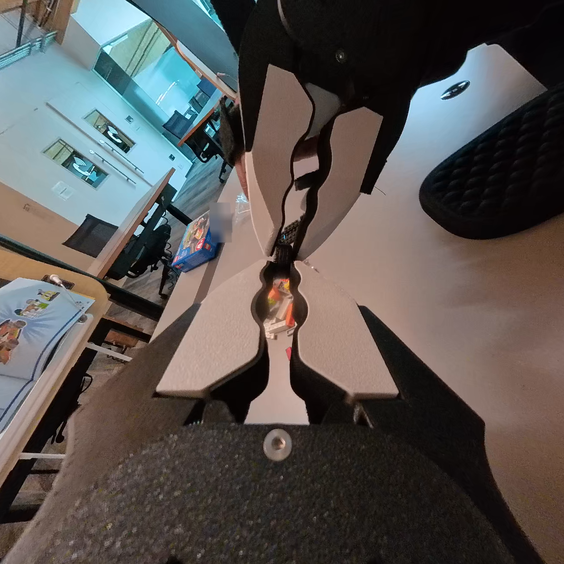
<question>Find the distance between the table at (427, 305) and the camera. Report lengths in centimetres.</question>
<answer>23 centimeters</answer>
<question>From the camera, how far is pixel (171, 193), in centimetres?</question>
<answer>203 centimeters</answer>
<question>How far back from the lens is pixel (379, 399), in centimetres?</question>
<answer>6 centimeters</answer>
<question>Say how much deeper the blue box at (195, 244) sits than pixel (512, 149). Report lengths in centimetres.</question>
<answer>37 centimeters</answer>
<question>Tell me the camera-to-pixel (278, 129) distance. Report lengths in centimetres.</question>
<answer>12 centimeters</answer>
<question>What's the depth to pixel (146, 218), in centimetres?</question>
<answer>270 centimeters</answer>
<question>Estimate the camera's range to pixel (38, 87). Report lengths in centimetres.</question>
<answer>394 centimeters</answer>
